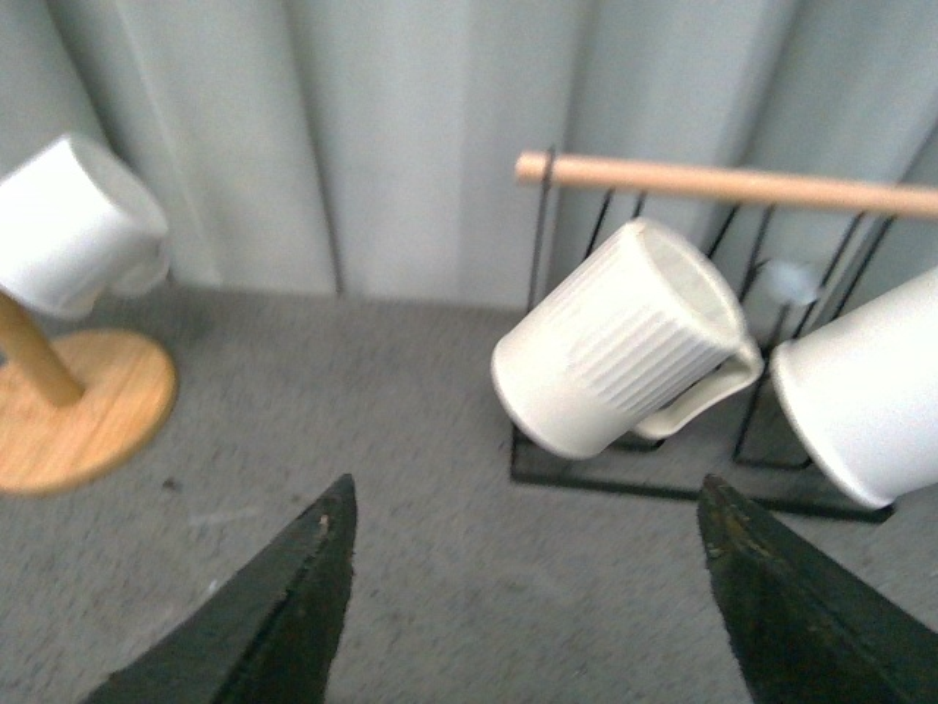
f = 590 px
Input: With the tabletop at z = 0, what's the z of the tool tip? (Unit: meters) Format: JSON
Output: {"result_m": 0.22}
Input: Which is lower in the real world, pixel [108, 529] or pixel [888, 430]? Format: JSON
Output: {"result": "pixel [108, 529]"}
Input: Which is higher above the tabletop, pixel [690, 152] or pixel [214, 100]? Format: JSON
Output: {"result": "pixel [214, 100]"}
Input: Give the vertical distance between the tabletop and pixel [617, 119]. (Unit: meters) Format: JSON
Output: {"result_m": 0.14}
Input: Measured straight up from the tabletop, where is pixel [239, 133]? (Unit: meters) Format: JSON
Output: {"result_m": 0.14}
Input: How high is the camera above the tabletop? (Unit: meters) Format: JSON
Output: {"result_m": 0.31}
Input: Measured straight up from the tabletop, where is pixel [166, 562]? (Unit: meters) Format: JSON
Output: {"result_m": 0.00}
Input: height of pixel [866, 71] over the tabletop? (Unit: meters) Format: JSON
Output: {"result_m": 0.18}
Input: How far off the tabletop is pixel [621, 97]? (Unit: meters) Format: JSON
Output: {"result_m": 0.16}
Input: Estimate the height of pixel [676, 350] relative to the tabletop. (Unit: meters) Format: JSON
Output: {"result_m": 0.14}
